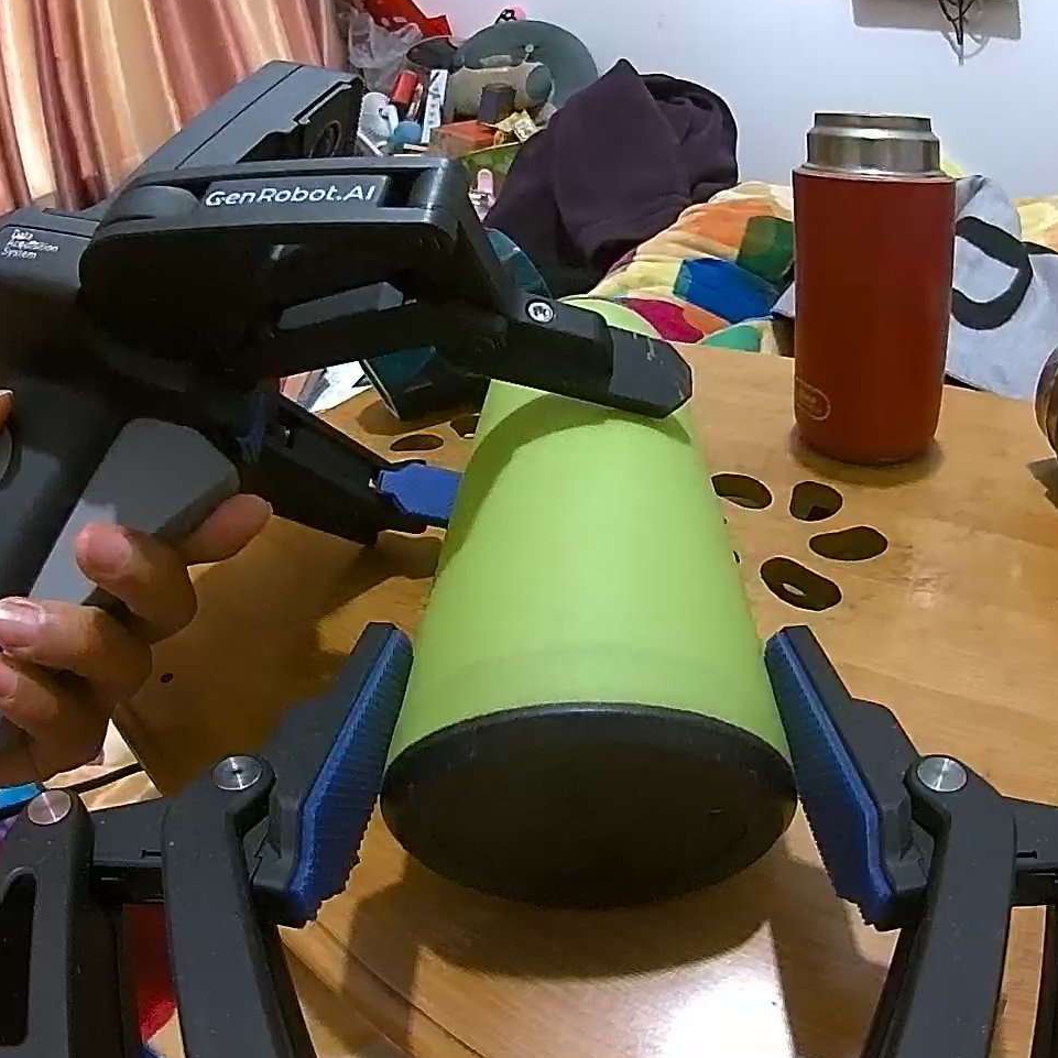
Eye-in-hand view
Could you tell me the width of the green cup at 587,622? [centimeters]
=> 5.7 centimeters.
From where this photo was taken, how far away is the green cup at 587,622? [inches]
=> 3.8 inches.
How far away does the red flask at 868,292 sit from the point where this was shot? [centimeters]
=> 21.4 centimeters.
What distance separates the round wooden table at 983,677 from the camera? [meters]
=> 0.150 meters.
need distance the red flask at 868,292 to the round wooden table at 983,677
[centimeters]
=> 13.2 centimeters.
